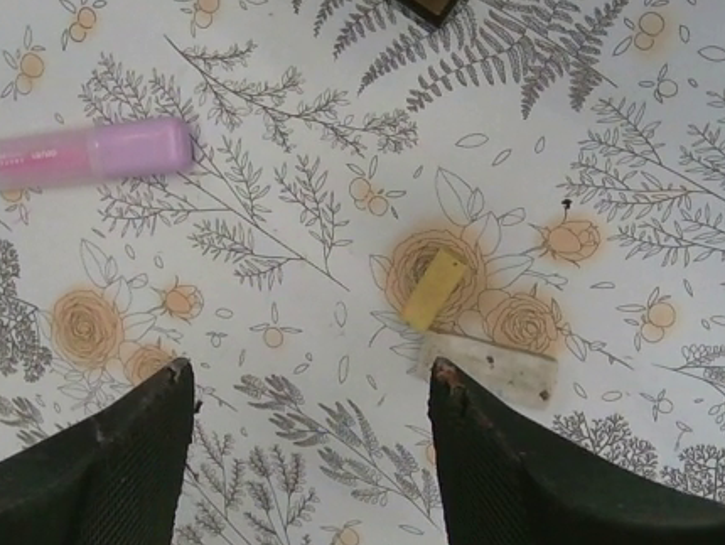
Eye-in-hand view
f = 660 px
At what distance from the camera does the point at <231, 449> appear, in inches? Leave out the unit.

12.2

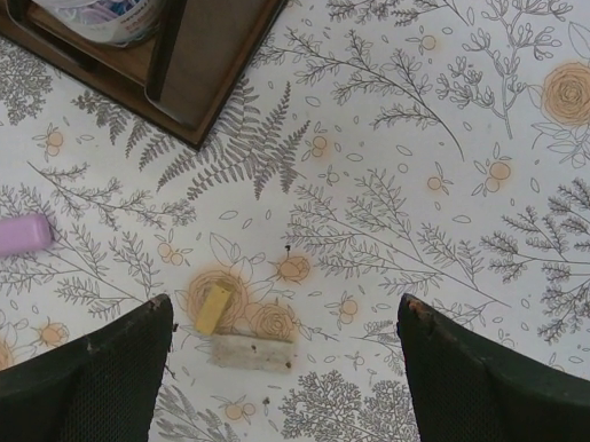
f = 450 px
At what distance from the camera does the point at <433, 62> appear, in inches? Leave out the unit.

11.6

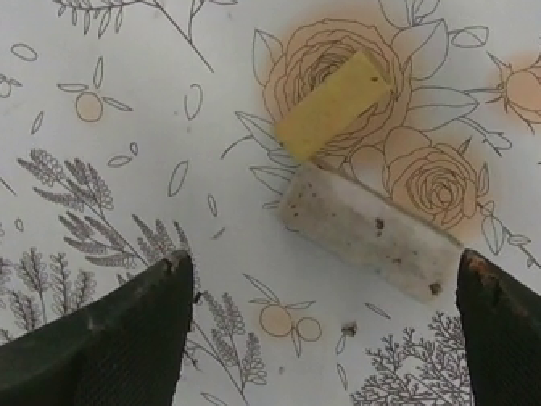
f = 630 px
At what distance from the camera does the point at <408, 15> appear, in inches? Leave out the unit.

6.8

